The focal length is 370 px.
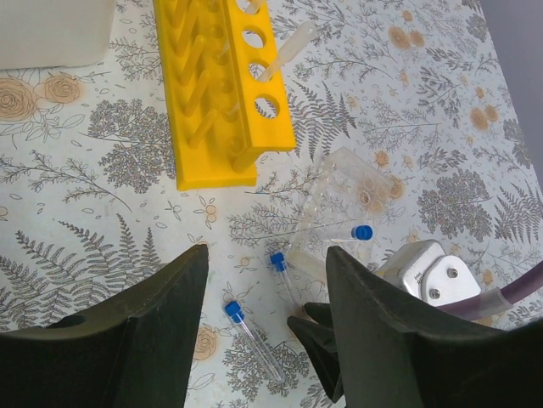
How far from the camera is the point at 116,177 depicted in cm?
31.6

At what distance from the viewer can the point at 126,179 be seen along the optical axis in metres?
0.32

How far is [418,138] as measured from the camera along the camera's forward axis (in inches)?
19.65

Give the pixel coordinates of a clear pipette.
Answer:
(289, 47)

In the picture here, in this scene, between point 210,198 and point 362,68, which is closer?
point 210,198

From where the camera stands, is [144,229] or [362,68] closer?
[144,229]

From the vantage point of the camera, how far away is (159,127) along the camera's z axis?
1.129ft

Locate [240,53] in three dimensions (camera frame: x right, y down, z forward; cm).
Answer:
(-2.5, -12.1, 29.3)

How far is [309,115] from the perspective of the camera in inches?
16.80

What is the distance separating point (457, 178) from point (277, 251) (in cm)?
31.1

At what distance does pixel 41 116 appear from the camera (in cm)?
30.3

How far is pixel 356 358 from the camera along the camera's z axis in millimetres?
100

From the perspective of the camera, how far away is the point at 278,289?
0.35 m

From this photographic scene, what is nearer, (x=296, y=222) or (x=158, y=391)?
(x=158, y=391)

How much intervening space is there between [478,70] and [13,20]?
2.115 feet

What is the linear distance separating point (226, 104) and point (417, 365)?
0.894 ft

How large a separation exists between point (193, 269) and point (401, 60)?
1.684 feet

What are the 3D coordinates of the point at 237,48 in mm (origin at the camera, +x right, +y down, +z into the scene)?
(-27, -124, 293)
